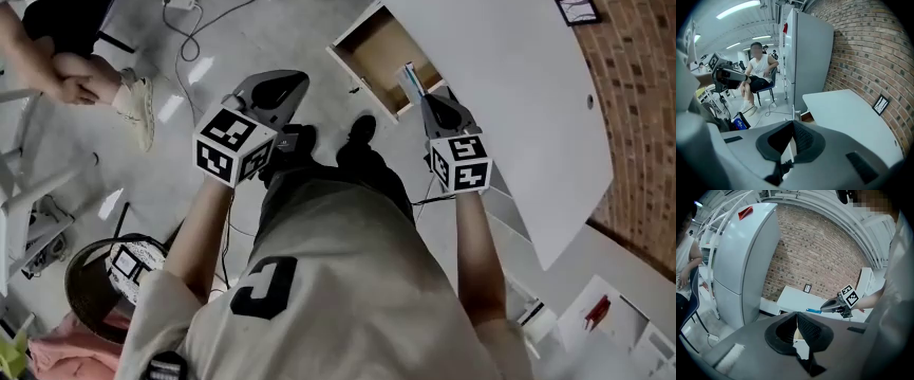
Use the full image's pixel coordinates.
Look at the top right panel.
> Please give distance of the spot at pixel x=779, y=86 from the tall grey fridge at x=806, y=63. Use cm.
169.4 cm.
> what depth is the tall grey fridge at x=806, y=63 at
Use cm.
59.6 cm.
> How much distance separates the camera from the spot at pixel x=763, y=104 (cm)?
128.3 cm.
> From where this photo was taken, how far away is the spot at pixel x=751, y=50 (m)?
0.607 m.
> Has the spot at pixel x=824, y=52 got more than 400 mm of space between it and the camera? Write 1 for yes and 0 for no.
1
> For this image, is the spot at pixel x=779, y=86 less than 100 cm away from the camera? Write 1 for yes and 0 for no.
0
